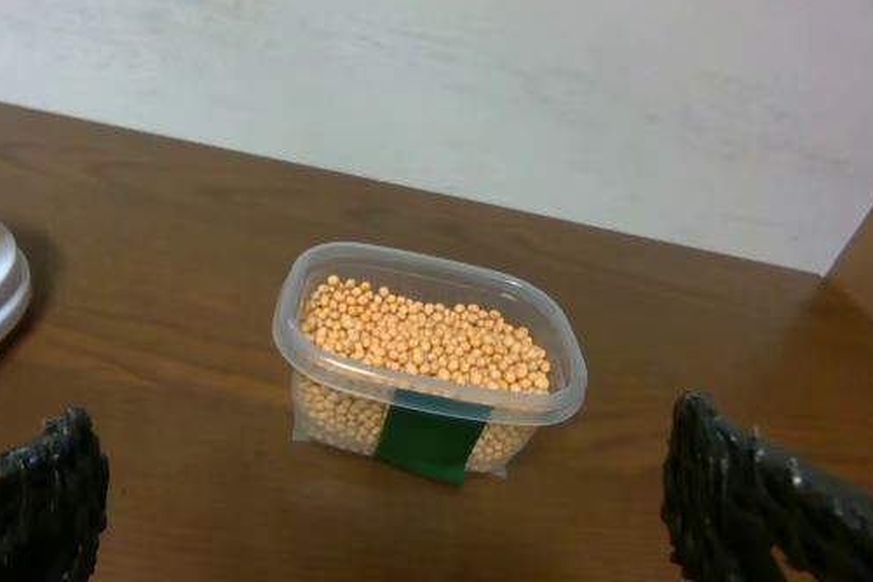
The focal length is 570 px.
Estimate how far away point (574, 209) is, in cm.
63.9
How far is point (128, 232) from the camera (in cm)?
44.1
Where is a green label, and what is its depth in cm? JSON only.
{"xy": [427, 441], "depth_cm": 27.8}
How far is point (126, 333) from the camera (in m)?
0.346
